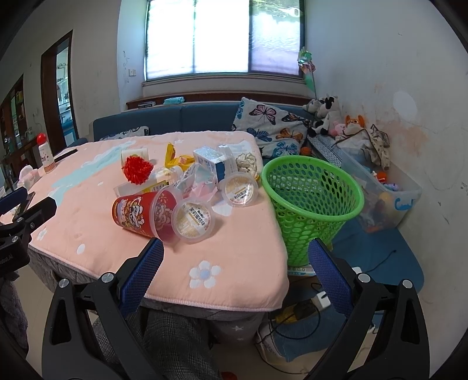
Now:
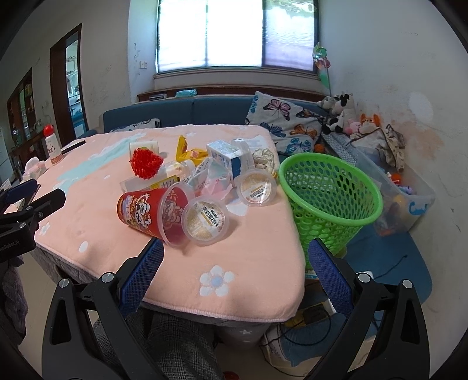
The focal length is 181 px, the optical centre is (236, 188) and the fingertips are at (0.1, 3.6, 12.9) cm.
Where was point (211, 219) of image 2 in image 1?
[198, 219]
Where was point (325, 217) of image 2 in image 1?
[306, 214]
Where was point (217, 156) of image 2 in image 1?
[203, 162]
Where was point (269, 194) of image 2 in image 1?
[251, 195]
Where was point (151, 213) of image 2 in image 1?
[144, 214]
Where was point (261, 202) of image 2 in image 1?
[245, 202]
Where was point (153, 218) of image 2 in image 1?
[146, 219]
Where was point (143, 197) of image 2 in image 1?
[136, 200]
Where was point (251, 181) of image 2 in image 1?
[235, 183]
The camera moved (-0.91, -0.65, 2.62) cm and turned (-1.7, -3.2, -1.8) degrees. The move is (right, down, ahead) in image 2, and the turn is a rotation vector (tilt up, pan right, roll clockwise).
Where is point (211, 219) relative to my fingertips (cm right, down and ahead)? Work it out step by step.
Same point in image 1: (198, 219)
Lens distortion: small
Without the rotation = (198, 219) rotated by (1.7, 3.2, 1.8) degrees = (208, 212)
Parallax in y = 212 − 219 = -7 px, too small to triangulate
Depth by eye ≈ 25.2 cm
Right of the camera = (x − centre x) × depth ÷ focal length = (211 − 236) × 25.2 ÷ 181 = -3.5 cm
Down from the camera = (y − centre y) × depth ÷ focal length = (219 − 188) × 25.2 ÷ 181 = 4.3 cm
From the fingertips = (right, down, depth) − fingertips = (-3.5, 4.3, 25.2) − (0.1, 3.6, 12.9) = (-3.6, 0.7, 12.3) cm
Would closing now pinch that exact spot? no
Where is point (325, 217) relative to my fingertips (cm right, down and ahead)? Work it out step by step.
Same point in image 1: (306, 214)
Lens distortion: small
Without the rotation = (306, 214) rotated by (1.7, 3.2, 1.8) degrees = (317, 211)
Parallax in x = 317 − 325 = -8 px, too small to triangulate
Depth by eye ≈ 27.9 cm
Right of the camera ≈ 15.3 cm
Down from the camera ≈ 4.9 cm
From the fingertips = (right, down, depth) − fingertips = (15.3, 4.9, 27.9) − (0.1, 3.6, 12.9) = (15.2, 1.3, 15.0) cm
Would closing now pinch that exact spot? no
